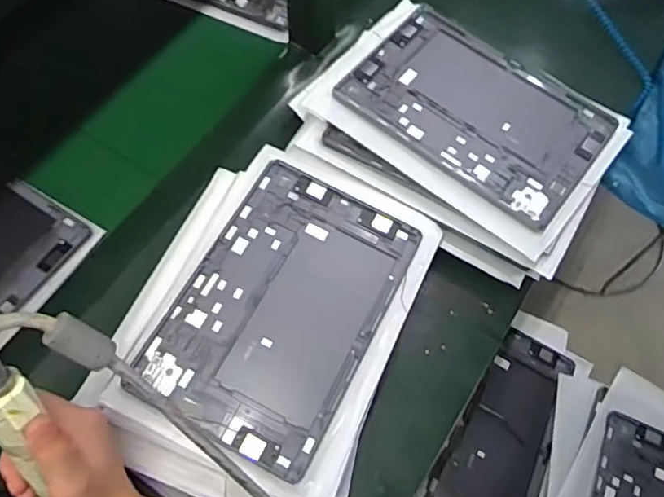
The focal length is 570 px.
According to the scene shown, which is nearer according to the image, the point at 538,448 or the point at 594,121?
the point at 594,121

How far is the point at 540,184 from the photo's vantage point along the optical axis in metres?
0.56

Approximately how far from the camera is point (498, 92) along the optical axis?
2.002 feet

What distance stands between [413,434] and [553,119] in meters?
0.35

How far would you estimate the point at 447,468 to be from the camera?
2.126ft

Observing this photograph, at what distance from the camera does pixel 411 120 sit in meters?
0.59

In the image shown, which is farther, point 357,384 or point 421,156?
point 421,156

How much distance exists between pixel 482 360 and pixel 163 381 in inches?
11.61

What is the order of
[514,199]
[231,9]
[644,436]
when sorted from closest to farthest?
1. [514,199]
2. [644,436]
3. [231,9]

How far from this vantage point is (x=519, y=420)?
67.7cm

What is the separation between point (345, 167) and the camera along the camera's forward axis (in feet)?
1.90

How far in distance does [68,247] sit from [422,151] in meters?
0.37

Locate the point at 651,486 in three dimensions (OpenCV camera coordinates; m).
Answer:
(0.364, 0.271, 0.647)

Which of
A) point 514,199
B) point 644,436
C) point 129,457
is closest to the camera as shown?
point 129,457

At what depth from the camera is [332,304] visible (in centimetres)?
51.5

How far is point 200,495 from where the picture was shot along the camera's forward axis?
0.47m

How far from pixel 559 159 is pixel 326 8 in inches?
12.22

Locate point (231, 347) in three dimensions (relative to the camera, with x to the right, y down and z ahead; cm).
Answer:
(-8.6, 8.5, 48.9)

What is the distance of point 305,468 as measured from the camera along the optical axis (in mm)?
455

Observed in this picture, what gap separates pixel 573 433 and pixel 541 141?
1.146ft

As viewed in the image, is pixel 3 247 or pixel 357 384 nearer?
pixel 357 384

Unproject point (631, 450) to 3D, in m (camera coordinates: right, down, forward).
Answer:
(0.347, 0.235, 0.659)

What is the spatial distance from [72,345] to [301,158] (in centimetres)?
32.2
